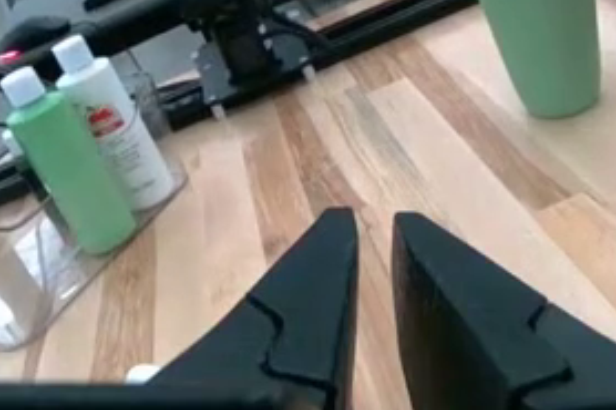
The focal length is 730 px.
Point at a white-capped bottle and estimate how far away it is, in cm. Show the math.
Pixel: (94, 89)
Endpoints: (62, 41), (162, 200)
Apparent size = sqrt((162 - 62)**2 + (200 - 41)**2) = 188 px
Physical size ~ 16.6 cm
Distance = focal length * physical size / apparent size = 730 * 16.6 / 188 = 64.5 cm
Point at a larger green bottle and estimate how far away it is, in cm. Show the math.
Pixel: (49, 131)
Endpoints: (14, 71), (117, 245)
Apparent size = sqrt((117 - 14)**2 + (245 - 71)**2) = 202 px
Physical size ~ 16.6 cm
Distance = focal length * physical size / apparent size = 730 * 16.6 / 202 = 60.0 cm
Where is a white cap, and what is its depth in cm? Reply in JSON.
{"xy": [21, 87], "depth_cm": 56.6}
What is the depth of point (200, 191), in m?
0.651
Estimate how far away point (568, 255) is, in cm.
42.0
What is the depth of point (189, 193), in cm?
65.4
